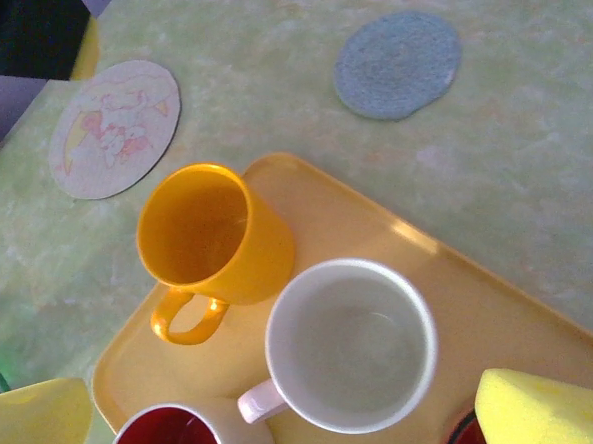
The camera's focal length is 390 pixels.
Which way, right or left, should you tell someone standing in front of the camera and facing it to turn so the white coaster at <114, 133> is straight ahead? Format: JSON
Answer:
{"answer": "right"}
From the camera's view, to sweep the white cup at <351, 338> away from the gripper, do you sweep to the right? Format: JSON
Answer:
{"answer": "yes"}
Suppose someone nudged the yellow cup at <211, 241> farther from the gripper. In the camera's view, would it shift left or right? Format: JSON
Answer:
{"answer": "left"}
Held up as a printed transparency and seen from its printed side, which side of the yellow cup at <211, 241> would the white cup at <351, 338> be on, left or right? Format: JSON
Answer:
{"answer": "right"}
